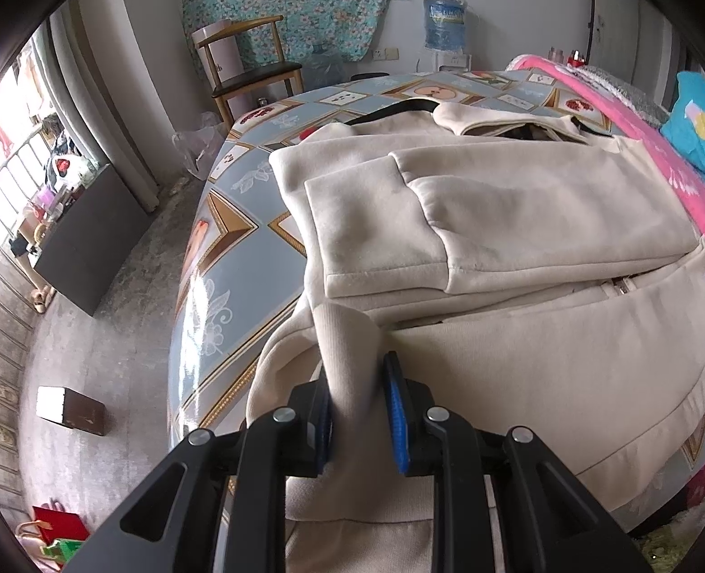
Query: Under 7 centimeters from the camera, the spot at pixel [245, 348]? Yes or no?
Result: no
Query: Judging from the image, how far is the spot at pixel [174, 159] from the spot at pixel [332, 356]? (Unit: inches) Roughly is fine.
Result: Around 63 inches, point to point.
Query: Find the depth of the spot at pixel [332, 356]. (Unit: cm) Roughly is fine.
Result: Roughly 10 centimeters from the viewpoint.
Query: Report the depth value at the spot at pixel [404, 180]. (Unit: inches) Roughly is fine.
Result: That's 7 inches.
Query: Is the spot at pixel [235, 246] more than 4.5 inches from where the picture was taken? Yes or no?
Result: yes
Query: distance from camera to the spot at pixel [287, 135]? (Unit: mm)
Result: Roughly 298 millimeters.
